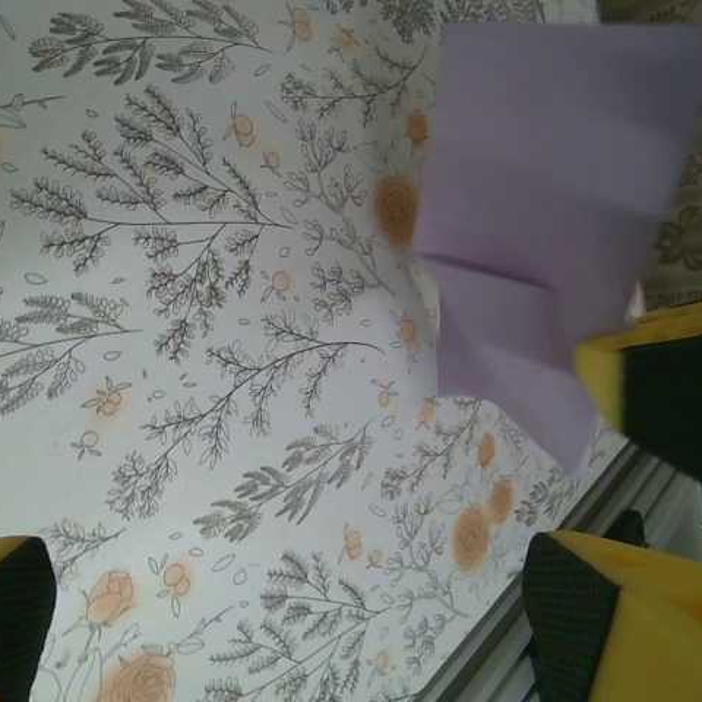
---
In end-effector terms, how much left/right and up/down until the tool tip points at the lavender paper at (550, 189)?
Right 10.8 cm, up 3.1 cm
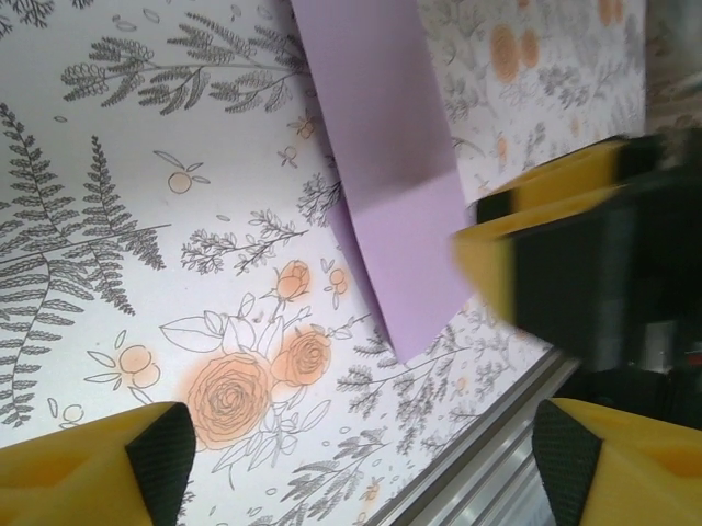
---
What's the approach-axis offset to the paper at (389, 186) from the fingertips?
15.5 cm
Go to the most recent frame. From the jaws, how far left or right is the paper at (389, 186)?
Right 1.6 cm
